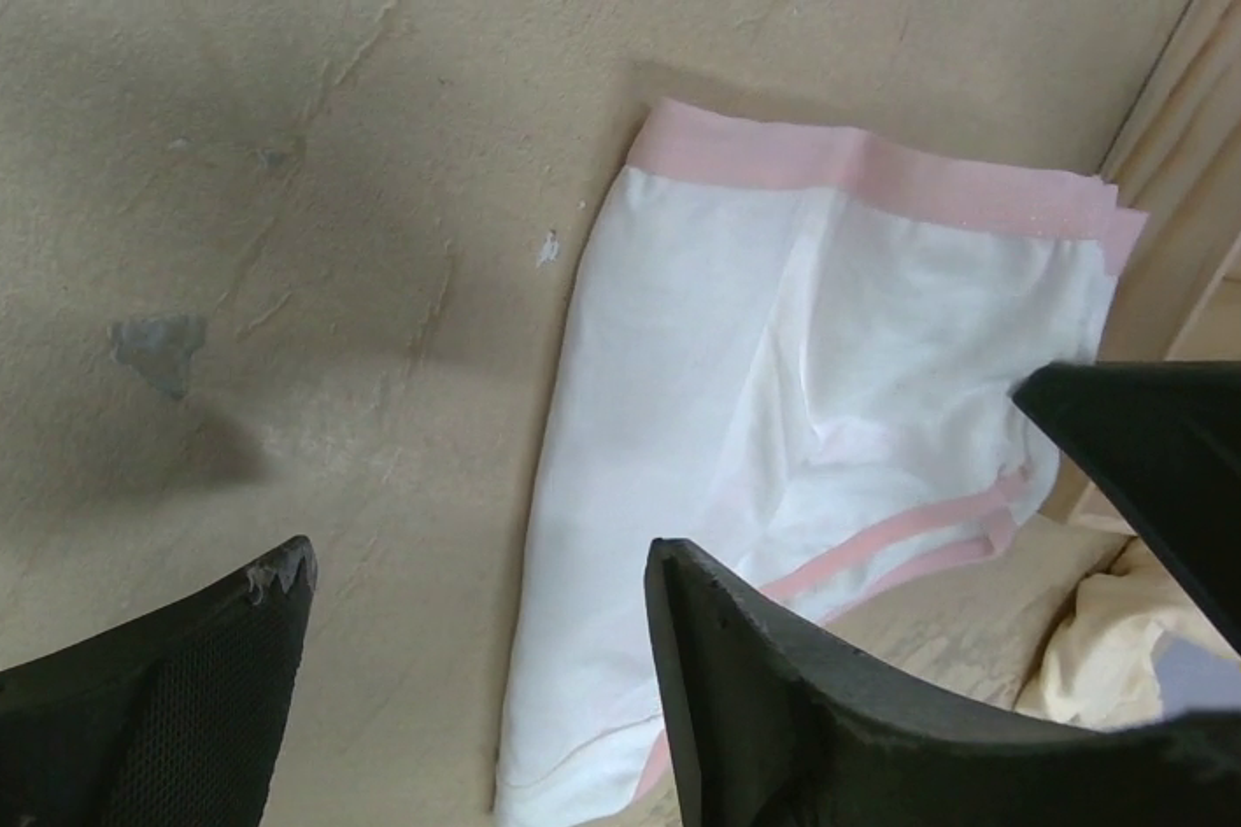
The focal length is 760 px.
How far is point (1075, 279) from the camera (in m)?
0.180
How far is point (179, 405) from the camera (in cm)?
14.8
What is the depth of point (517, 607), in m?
0.218
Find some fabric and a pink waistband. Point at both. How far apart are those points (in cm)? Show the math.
Fabric: at (836, 279), depth ≈ 20.2 cm
Pink waistband: at (696, 148), depth ≈ 17.6 cm
Gap in the image plane ≈ 5.0 cm
Depth gap = 20.2 - 17.6 = 2.6 cm
Distance = √(gap in the image plane² + depth gap²) = √(5.0² + 2.6²) = 5.6 cm
